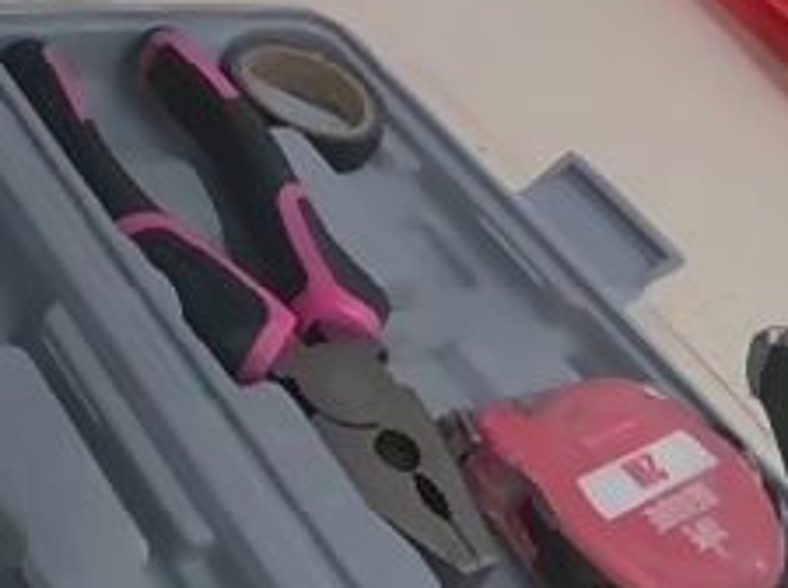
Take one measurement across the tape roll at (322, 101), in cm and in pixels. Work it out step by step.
Physical span ≈ 4.2 cm
Opposite edges: (245, 45), (375, 139)
Apparent span = √((375 − 245)² + (139 − 45)²) = 160 px
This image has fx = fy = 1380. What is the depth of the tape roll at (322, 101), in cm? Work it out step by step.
Distance = focal length × physical span / apparent span = 1380 × 4.2 / 160 = 36.2 cm
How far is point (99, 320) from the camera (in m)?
0.242
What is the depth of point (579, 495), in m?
0.257
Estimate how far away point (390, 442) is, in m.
0.257
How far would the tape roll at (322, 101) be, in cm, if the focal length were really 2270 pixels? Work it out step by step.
Distance = focal length × physical span / apparent span = 2270 × 4.2 / 160 = 59.6 cm
